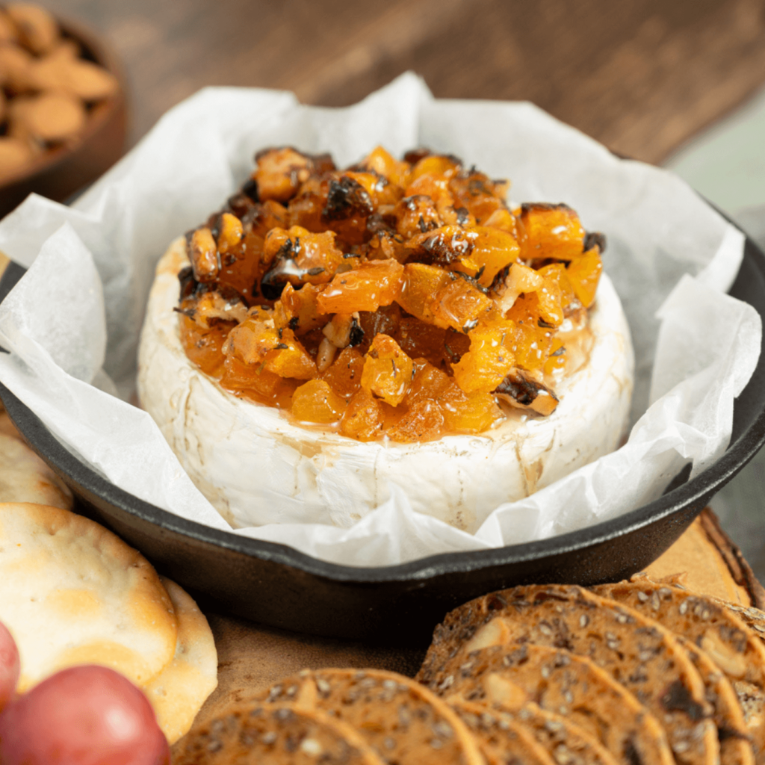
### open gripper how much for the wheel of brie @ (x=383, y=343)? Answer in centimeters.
11.4 cm

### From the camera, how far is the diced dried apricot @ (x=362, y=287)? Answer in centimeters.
28.5 cm

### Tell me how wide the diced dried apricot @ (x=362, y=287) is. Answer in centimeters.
1.0 cm

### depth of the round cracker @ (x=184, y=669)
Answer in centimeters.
28.1 cm

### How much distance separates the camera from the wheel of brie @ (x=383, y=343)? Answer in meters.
0.283 m

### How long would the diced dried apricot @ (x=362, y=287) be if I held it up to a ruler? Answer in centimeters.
2.1 cm

